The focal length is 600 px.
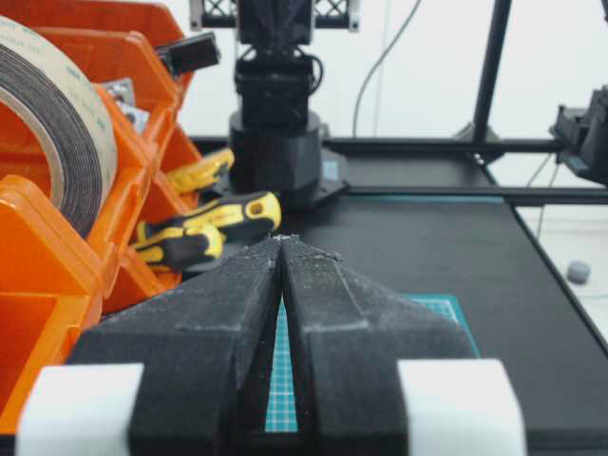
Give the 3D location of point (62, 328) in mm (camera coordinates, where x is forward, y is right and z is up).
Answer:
(196, -75, -34)

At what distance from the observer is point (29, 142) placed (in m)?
0.301

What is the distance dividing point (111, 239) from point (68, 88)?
0.063 metres

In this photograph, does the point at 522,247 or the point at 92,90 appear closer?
the point at 92,90

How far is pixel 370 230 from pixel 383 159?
0.712 feet

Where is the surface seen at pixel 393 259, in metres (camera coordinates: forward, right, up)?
(0.681, 0.113, -0.040)

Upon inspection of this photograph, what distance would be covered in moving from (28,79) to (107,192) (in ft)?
0.187

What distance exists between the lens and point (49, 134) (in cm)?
23.6

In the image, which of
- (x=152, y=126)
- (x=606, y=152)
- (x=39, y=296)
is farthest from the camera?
(x=606, y=152)

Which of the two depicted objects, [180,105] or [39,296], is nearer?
[39,296]

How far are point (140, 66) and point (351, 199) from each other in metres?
0.460

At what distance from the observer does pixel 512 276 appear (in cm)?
66.2

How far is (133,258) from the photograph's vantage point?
13.63 inches

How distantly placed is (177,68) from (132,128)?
0.415 ft

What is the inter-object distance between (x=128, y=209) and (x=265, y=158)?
1.510 ft

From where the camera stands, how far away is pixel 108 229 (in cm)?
25.0

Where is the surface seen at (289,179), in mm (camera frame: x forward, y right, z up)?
(748, -5, 56)

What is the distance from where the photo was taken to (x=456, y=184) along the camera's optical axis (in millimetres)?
854

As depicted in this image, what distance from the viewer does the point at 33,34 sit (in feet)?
0.775

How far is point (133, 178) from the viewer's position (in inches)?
11.41

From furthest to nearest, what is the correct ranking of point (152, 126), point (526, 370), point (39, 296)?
point (526, 370), point (152, 126), point (39, 296)

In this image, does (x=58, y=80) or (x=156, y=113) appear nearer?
(x=58, y=80)

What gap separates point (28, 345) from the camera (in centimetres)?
22.0
